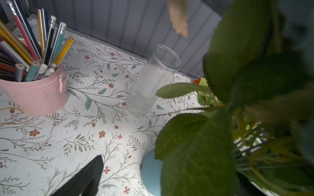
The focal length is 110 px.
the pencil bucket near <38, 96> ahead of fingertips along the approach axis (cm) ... 12
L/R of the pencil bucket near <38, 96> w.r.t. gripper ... left
